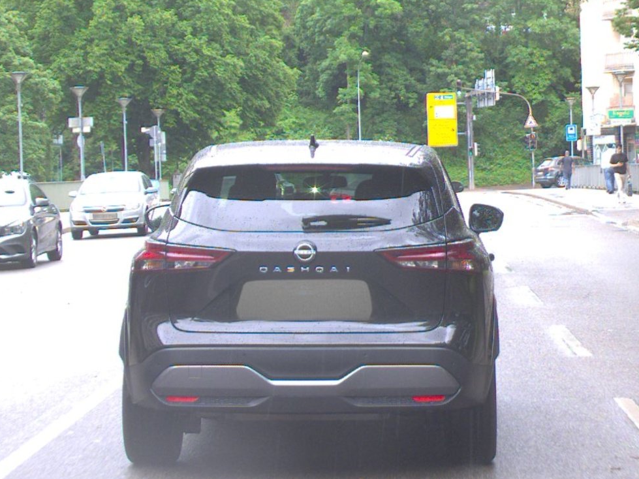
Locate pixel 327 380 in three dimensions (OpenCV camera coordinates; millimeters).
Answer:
(38, 623, 10025)

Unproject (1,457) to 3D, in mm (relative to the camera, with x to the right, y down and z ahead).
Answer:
(-1662, 1135, 11840)

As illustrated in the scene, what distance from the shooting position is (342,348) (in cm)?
1005

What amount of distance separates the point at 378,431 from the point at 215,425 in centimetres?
74

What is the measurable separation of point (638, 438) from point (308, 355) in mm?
2716

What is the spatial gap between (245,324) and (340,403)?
555 millimetres

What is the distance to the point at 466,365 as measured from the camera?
32.7ft

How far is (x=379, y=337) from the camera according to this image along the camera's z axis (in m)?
9.94

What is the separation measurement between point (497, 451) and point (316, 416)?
0.84m

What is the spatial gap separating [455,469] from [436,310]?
0.78m

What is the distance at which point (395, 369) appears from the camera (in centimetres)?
997

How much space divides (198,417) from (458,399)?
1.16 m

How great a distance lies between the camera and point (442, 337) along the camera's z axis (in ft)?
32.6

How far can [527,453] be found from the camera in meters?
11.6

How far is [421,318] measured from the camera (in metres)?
10.0

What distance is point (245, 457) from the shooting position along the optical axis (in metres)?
9.99

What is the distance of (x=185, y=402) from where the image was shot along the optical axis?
10046 mm

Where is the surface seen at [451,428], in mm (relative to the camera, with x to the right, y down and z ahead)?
(604, 853, 10184)
